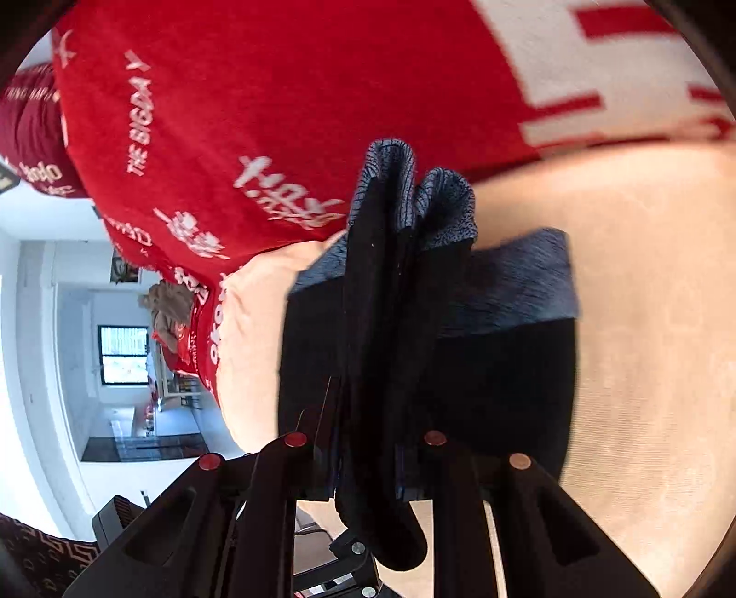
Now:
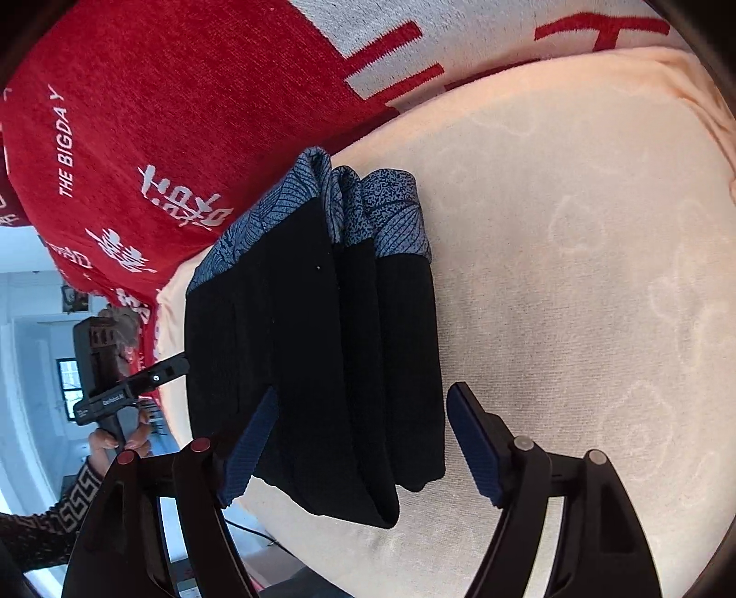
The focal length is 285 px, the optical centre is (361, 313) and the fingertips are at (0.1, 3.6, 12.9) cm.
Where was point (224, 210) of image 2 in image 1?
[337, 214]
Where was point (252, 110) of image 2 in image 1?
[414, 127]
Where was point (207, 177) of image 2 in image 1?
[332, 180]
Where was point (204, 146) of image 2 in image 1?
[341, 148]
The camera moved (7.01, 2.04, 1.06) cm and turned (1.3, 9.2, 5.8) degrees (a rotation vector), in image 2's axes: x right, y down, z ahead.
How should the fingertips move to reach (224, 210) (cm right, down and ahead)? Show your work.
Same point in image 1: (337, 214)
Lens distortion: too large to triangulate
Depth by eye ≈ 28.3 cm
Right of the camera ≈ -15.7 cm
Down from the camera ≈ -11.7 cm
From the fingertips = (right, down, depth) − fingertips = (-15.7, -11.7, 28.3) − (0.1, 3.6, 12.9) = (-15.8, -15.3, 15.4) cm
Between the fingers? no
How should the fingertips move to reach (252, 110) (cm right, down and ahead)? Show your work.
Same point in image 1: (414, 127)
Lens distortion: too large to triangulate
Depth by eye ≈ 14.4 cm
Right of the camera ≈ -7.3 cm
Down from the camera ≈ -13.6 cm
From the fingertips = (right, down, depth) − fingertips = (-7.3, -13.6, 14.4) − (0.1, 3.6, 12.9) = (-7.4, -17.2, 1.5) cm
Between the fingers? no
